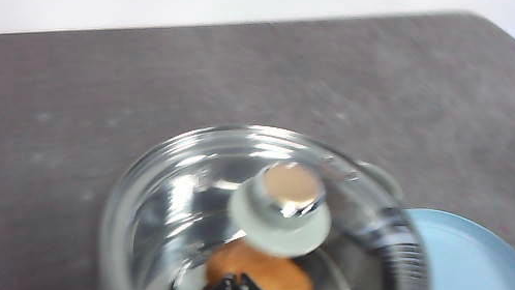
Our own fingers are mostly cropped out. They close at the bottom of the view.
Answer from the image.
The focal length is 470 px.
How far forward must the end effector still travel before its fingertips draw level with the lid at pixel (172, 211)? Around 26.0cm
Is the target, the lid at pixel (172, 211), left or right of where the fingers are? Left
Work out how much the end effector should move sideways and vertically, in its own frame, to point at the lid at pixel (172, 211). Left 5.6cm; down 8.5cm
